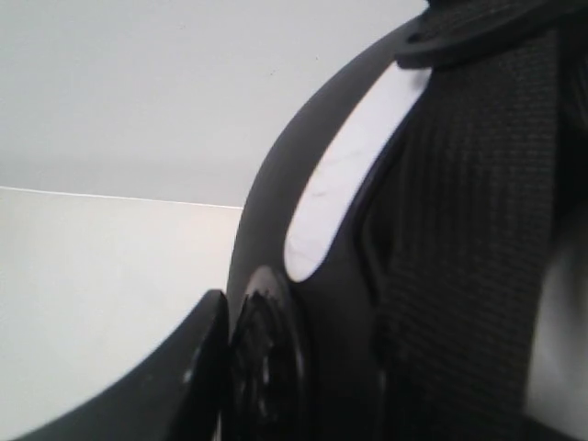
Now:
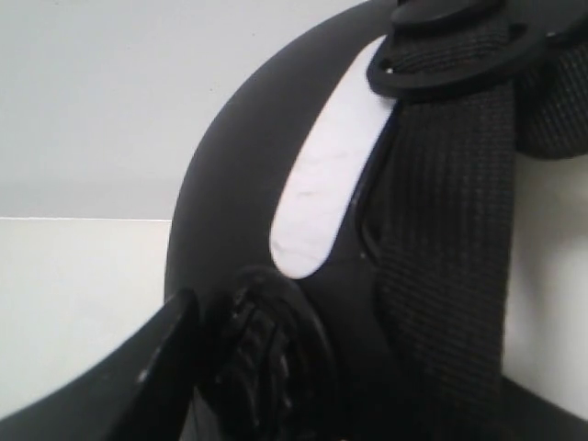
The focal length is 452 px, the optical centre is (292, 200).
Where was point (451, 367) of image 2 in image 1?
on the gripper
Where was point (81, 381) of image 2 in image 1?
on the gripper
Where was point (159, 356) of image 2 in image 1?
on the gripper
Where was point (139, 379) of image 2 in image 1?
on the gripper
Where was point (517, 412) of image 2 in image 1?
on the gripper
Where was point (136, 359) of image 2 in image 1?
on the gripper
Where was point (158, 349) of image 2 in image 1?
on the gripper
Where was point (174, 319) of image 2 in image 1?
on the gripper
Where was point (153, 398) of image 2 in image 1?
on the gripper
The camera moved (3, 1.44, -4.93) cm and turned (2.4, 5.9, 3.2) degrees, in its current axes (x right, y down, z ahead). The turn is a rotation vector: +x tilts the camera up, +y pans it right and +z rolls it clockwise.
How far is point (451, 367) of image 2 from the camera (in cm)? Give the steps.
Same point in image 1: it moves with the camera, so can't triangulate
Depth ≈ 7.1 cm
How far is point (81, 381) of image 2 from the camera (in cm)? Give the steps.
Same point in image 1: it moves with the camera, so can't triangulate
Depth ≈ 7.5 cm
